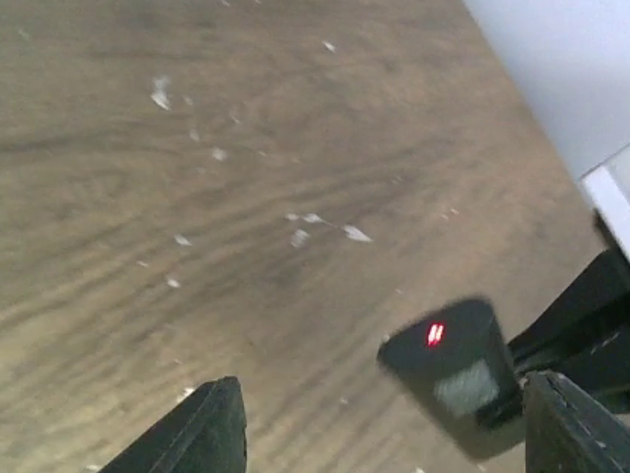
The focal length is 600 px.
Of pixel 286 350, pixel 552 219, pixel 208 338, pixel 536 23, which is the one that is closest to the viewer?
pixel 208 338

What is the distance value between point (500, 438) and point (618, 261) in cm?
8.8

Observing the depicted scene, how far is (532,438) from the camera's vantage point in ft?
0.288

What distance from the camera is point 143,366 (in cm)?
26.7

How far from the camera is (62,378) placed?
24.5 cm

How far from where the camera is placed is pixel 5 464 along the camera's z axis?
223 millimetres

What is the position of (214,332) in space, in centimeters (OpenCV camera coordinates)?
(-4.8, 4.6, 29.7)

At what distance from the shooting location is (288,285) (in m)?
0.338

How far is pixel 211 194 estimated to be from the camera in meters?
0.329

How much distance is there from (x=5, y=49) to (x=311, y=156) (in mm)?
183

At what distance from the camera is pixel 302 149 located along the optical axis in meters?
0.394

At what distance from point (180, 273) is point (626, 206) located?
0.671ft

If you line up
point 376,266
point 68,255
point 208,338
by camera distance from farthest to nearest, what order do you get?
point 376,266, point 208,338, point 68,255

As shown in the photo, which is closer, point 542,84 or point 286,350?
point 286,350

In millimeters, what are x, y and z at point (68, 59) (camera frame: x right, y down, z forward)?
(-123, -89, 305)

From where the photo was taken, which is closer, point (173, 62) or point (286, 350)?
point (286, 350)

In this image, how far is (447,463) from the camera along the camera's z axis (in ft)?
1.191

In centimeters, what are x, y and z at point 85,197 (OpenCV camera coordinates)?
(-10.4, -1.8, 28.1)

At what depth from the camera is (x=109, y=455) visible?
0.245m

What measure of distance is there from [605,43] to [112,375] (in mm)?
658

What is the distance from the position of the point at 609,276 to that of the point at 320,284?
0.174 metres

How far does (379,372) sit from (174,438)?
0.290 m

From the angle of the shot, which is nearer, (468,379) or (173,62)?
(468,379)
